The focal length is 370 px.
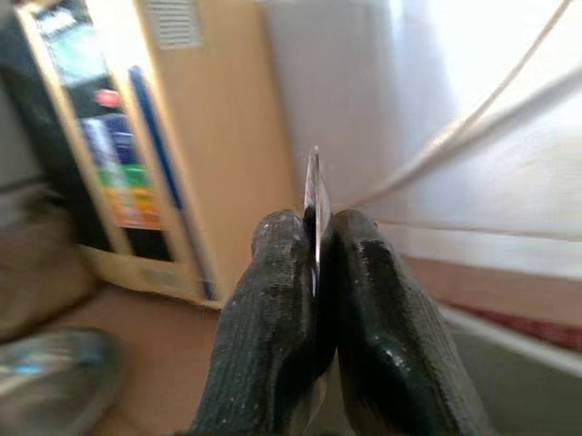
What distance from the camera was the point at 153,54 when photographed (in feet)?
0.83

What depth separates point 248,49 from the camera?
0.34 m

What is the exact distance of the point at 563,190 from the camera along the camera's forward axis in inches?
11.22

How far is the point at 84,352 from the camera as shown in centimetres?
30.4

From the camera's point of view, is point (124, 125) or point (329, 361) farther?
point (124, 125)

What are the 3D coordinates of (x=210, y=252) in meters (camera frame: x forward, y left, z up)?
(0.303, 0.065, -0.035)

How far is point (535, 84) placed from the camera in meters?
0.27

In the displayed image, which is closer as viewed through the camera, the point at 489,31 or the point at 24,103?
the point at 489,31

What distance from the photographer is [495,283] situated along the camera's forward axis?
0.32m

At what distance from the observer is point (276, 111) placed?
0.38 metres

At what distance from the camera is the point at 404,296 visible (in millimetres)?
61

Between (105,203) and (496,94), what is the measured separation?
353mm

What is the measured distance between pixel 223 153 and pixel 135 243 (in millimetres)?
125

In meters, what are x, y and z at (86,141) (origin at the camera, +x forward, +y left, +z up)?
(0.322, 0.180, 0.062)

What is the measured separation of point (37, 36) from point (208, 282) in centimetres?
25.2

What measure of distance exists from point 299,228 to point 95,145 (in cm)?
29.9

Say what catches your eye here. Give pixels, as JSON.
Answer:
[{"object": "thin shiny metal utensil", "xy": [314, 185]}]

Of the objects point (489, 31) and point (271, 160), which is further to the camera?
point (271, 160)
